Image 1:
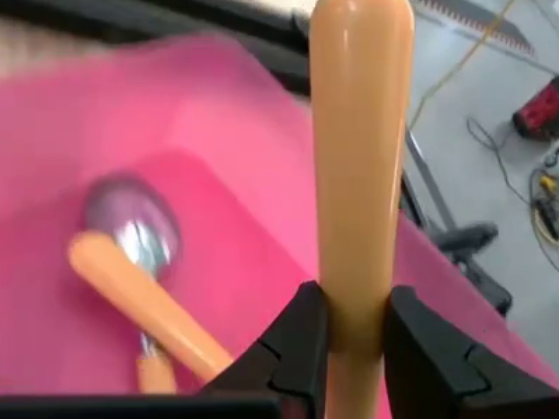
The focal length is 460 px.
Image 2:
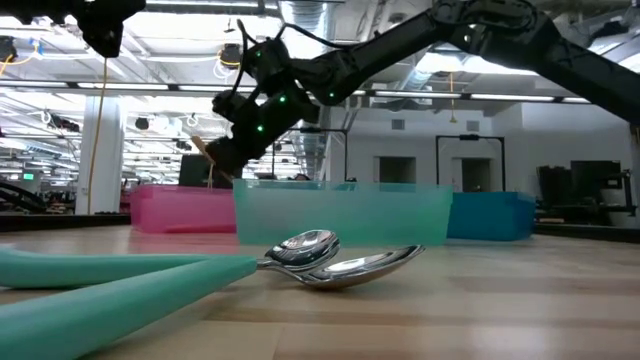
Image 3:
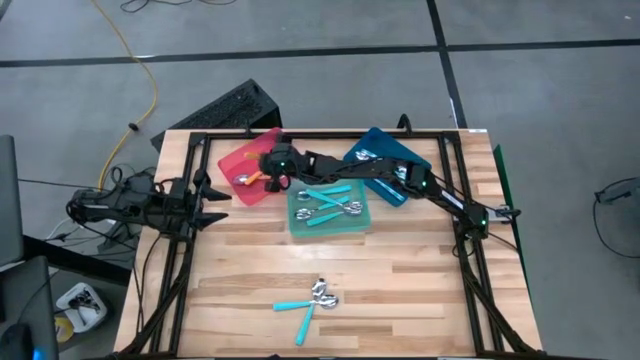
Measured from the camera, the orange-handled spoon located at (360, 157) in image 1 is 81 millimeters away.
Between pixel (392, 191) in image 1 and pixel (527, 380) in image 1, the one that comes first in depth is pixel (527, 380) in image 1.
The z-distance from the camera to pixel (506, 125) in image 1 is 2780 millimeters.
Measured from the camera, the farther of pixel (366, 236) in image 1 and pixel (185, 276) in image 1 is pixel (185, 276) in image 1.
